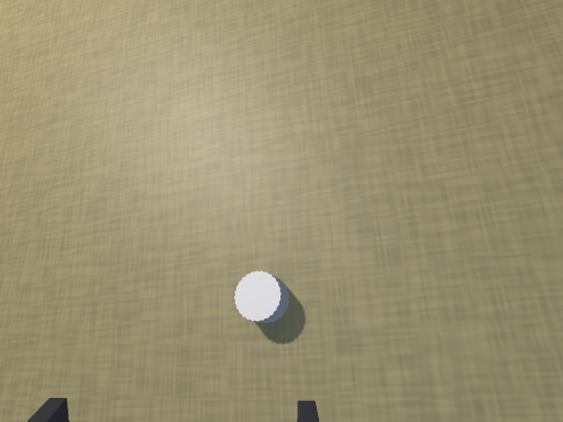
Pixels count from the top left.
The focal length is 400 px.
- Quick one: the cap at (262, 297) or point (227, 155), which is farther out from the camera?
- point (227, 155)
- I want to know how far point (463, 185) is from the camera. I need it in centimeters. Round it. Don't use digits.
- eighteen centimetres
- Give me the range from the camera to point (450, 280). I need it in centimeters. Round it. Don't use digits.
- seventeen centimetres
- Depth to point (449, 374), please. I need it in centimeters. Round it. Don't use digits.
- sixteen centimetres
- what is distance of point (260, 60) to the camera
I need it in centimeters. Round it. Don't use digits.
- twenty-four centimetres
